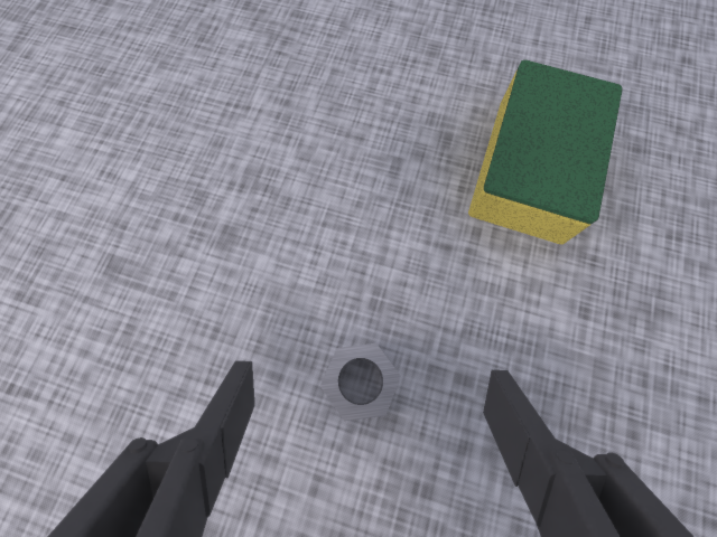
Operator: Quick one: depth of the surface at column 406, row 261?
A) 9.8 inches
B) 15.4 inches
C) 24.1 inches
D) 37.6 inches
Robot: A
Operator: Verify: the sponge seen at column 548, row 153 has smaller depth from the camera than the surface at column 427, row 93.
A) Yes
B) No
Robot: A
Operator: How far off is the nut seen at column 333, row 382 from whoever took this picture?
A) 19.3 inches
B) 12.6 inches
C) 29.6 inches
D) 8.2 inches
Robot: D
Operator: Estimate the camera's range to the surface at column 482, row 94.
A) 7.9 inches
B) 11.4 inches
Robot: B
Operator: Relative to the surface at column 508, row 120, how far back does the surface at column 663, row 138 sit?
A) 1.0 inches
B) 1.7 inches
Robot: B
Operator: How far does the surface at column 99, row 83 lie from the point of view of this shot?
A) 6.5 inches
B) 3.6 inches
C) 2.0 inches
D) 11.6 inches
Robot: D
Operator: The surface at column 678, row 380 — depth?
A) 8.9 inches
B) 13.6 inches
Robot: A
